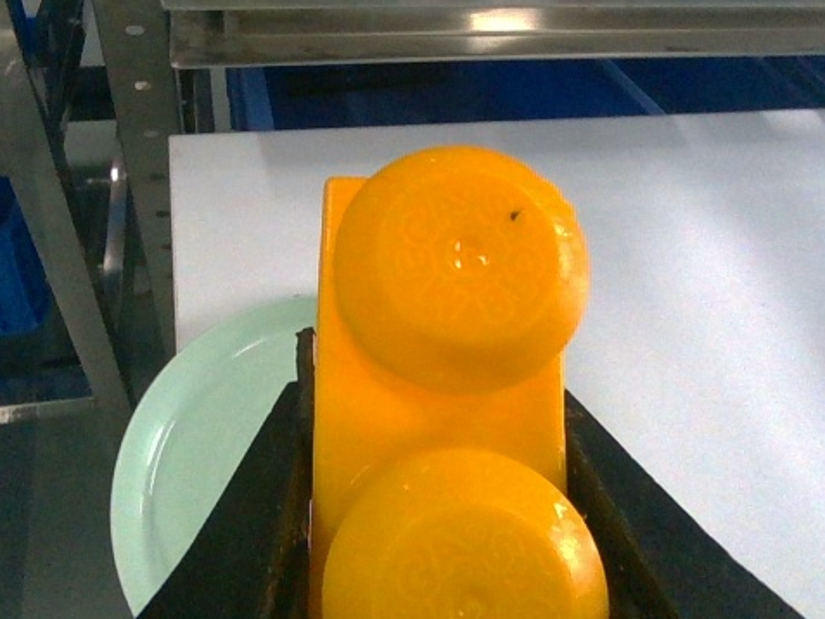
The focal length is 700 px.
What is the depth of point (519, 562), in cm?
6.4
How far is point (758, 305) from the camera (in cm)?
41.3
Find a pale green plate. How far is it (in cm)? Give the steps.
Position in the image: (203, 465)
Edges: (114, 555), (272, 301)
Span in pixels = √((272 − 114)² + (555 − 301)²) = 299 px
Real span ≈ 13.1 cm
Distance from the camera = focal length × real span / span in pixels = 700 × 13.1 / 299 = 30.7 cm
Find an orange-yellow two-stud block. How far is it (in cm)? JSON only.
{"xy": [454, 344], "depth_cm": 6.8}
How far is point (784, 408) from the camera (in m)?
0.37
